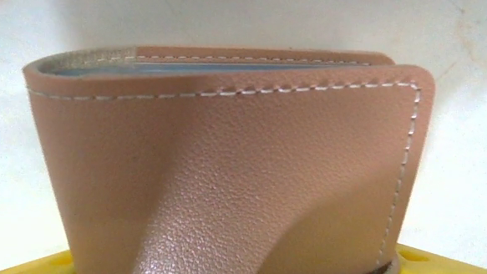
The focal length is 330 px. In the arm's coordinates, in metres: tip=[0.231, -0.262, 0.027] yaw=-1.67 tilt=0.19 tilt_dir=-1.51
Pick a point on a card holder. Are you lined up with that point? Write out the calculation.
Card holder: pixel (231, 187)
Going straight down, the gripper lands at: (231, 235)
Offset right in the picture ≈ -0.004 m
Offset up in the picture ≈ 0.039 m
Picture right, in the arm's axes = (cos(yaw), sin(yaw)) = (cos(-1.67), sin(-1.67)) = (-0.099, -0.995)
Picture up, in the arm's axes = (-sin(yaw), cos(yaw)) = (0.995, -0.099)
Move = offset right · picture right + offset up · picture up = -0.004 · (-0.099, -0.995) + 0.039 · (0.995, -0.099) = (0.039, 0.000) m
Target = tip + move = (0.231, -0.262) + (0.039, 0.000) = (0.270, -0.262) m
Length of the move = √(0.039² + 0.000²) = 0.039 m
Lined up (within 0.02 m)? 0.039 ≥ 0.02, so no
